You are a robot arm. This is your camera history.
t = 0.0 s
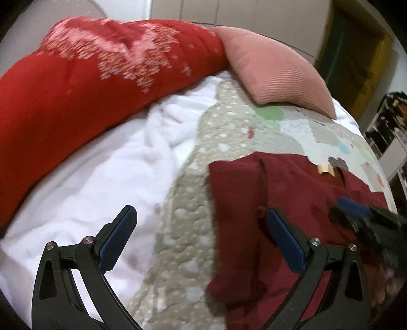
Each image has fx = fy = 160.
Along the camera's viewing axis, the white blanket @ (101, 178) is 18 cm out.
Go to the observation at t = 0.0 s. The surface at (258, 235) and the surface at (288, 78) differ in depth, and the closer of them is the surface at (258, 235).
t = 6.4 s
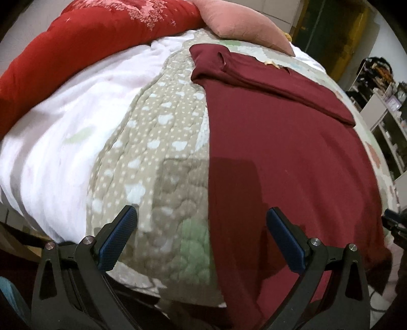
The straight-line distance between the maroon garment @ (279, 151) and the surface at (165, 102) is 15 cm.
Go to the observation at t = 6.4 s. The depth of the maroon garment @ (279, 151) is 16 cm.
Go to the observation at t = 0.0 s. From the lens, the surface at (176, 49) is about 27 cm away.
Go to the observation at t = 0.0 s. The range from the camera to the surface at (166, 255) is 13 cm.
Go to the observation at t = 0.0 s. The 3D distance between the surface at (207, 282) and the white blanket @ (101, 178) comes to 18 cm.
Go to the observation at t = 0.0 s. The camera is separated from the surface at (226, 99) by 33 cm.
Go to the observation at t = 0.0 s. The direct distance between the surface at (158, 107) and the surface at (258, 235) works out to 27 cm.
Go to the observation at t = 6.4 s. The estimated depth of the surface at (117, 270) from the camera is 9 cm.
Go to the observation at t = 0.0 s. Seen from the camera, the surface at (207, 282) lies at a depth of 12 cm.
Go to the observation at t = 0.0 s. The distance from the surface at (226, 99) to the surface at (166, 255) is 33 cm.
